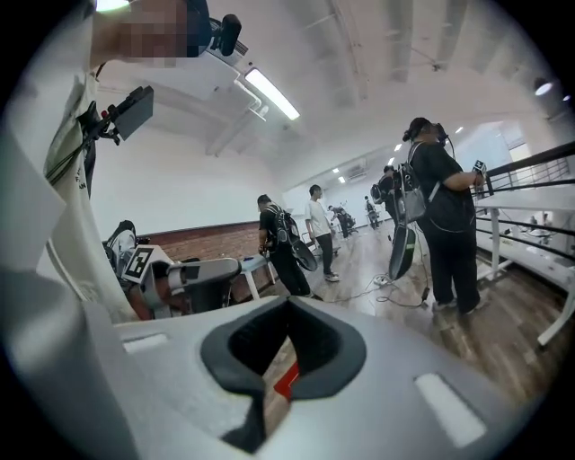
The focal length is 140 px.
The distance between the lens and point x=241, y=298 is 7.1 feet.
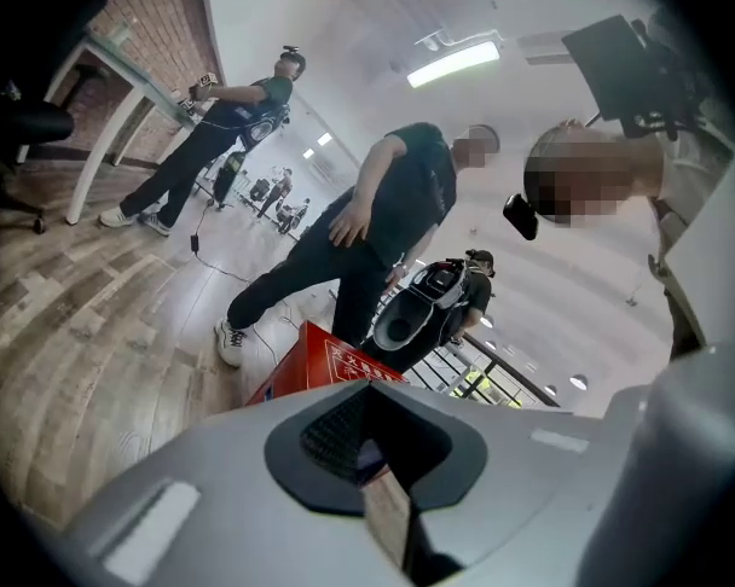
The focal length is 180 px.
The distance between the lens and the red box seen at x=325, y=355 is 0.9 feet.
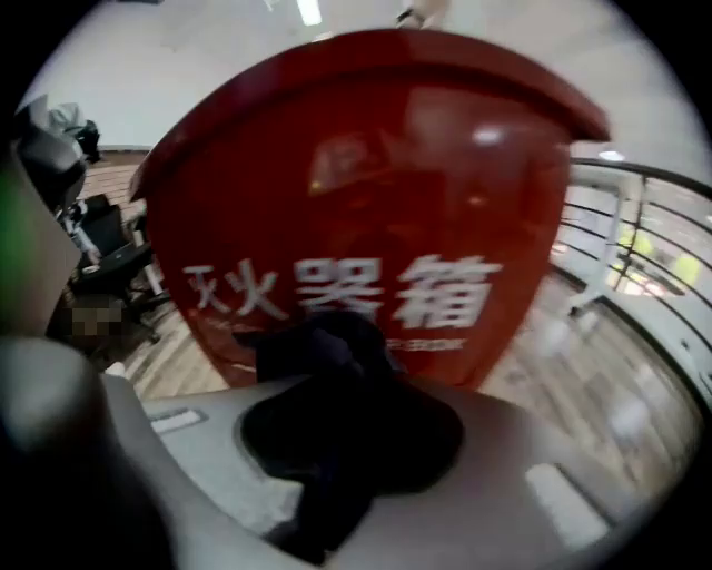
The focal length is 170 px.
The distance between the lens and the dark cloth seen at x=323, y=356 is 0.3 feet.
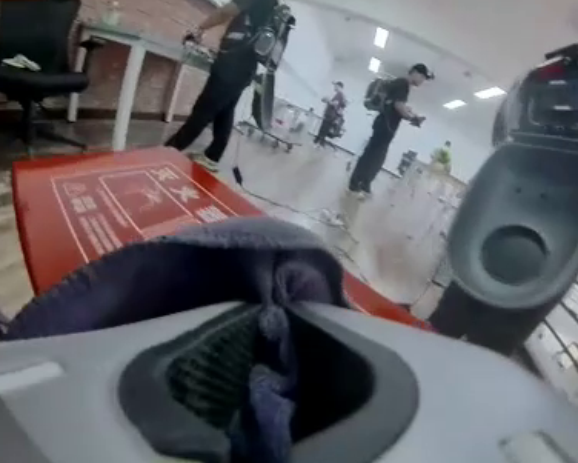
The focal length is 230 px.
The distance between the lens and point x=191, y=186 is 0.8 feet.
